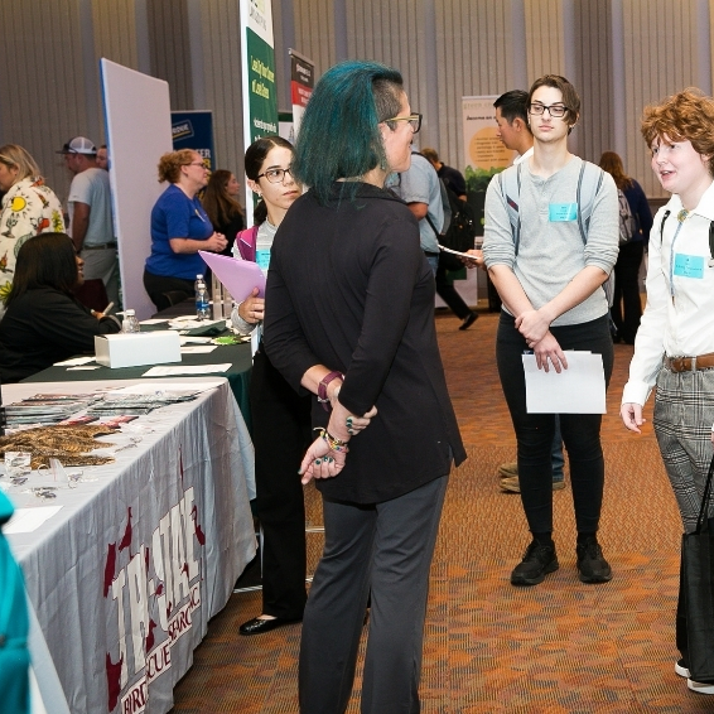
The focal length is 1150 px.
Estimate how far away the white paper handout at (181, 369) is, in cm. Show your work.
Edge pixels: (146, 371), (229, 368)
Actual span ~ 27.9 cm
Span in pixels = sqrt((229 - 146)**2 + (371 - 368)**2) = 83 px
Distance = focal length * actual span / span in pixels = 1150 * 27.9 / 83 = 386.6 cm
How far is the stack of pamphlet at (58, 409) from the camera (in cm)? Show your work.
Edge pixels: (2, 410), (102, 398)
Actual span ~ 27.1 cm
Span in pixels = sqrt((102 - 2)**2 + (410 - 398)**2) = 101 px
Distance = focal length * actual span / span in pixels = 1150 * 27.1 / 101 = 308.6 cm
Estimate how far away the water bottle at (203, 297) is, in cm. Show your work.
Edge pixels: (200, 275), (202, 320)
Actual span ~ 21.0 cm
Span in pixels = sqrt((202 - 200)**2 + (320 - 275)**2) = 45 px
Distance = focal length * actual span / span in pixels = 1150 * 21.0 / 45 = 536.7 cm
